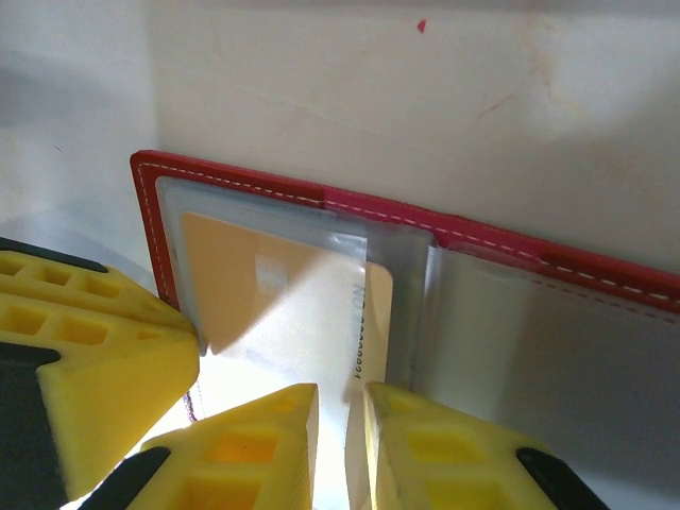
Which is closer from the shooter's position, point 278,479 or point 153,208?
point 278,479

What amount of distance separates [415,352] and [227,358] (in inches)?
2.32

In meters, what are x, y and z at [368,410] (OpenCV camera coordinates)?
(0.006, 0.033, 0.090)

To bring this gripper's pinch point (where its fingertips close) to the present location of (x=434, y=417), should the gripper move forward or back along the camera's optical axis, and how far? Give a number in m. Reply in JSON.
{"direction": "back", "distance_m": 0.020}

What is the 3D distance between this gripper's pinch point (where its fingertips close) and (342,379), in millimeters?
7

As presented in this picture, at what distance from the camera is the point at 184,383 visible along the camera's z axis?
11.4 cm

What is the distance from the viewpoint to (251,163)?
0.309 ft

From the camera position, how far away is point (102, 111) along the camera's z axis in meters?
0.116

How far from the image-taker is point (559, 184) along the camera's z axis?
0.206 ft

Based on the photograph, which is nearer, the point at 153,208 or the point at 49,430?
the point at 49,430

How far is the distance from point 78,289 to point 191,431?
0.066 m

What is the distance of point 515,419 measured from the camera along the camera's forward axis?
8.2cm

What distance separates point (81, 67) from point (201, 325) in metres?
0.078

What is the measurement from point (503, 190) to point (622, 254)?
2.0 centimetres

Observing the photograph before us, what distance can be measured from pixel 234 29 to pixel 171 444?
7.6cm

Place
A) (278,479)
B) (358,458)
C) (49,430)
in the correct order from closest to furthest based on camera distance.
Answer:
1. (278,479)
2. (49,430)
3. (358,458)

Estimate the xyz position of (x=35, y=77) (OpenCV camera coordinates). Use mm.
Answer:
(-93, -55, 127)

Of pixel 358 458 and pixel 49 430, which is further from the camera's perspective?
pixel 358 458

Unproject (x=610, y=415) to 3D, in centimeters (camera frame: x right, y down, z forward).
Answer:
(4.7, 2.8, 7.2)

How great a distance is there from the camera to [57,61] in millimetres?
117

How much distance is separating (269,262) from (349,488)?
0.237ft

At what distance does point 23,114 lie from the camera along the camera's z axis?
14.0 centimetres

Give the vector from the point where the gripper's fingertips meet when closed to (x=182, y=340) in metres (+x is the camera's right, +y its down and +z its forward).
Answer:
(-0.043, -0.011, 0.017)

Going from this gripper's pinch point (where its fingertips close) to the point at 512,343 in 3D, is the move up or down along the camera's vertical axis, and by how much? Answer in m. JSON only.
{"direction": "up", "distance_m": 0.017}

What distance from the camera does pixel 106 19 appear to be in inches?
3.92

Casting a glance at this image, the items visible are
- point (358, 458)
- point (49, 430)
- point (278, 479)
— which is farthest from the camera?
point (358, 458)

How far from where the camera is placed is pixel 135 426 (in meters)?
0.102
